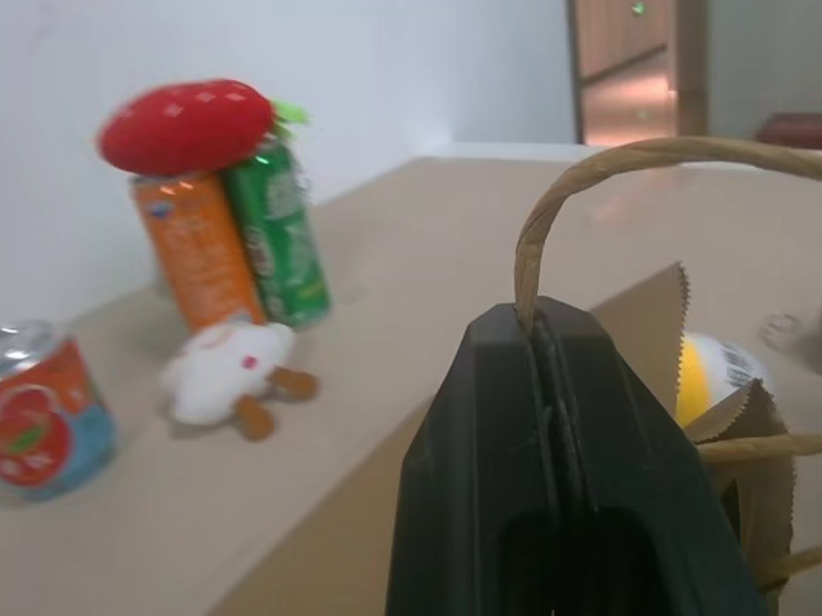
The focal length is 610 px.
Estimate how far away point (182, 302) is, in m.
0.431
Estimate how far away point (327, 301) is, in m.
0.493
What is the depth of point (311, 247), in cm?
48.0
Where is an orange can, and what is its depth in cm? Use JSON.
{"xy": [185, 211], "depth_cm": 41.2}
